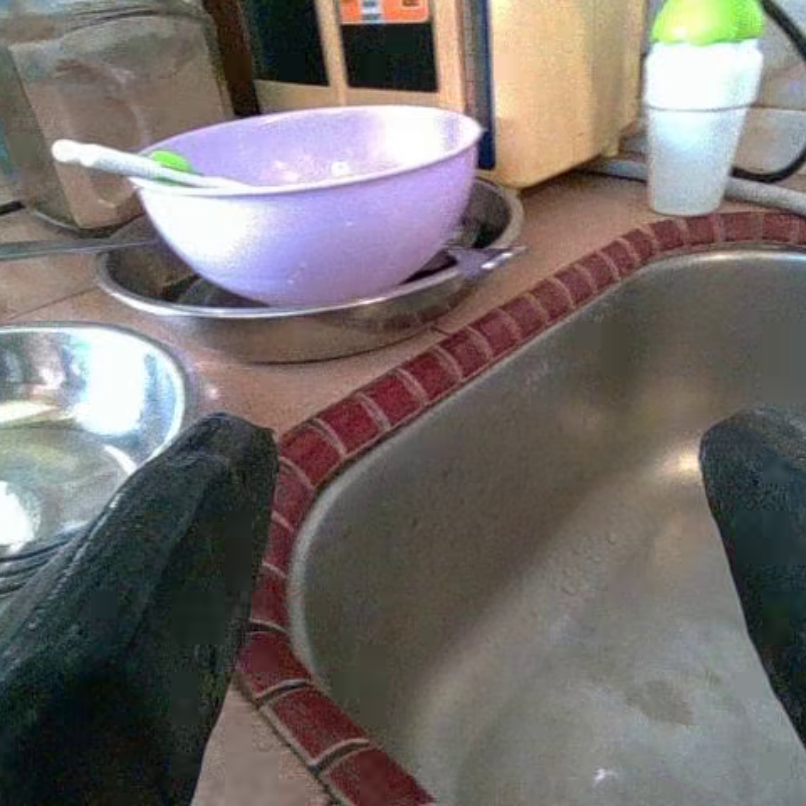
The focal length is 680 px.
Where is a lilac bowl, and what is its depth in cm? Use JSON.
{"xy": [360, 197], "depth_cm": 22.0}
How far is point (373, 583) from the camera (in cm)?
22.1
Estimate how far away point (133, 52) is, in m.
0.341
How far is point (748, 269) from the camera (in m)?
0.311
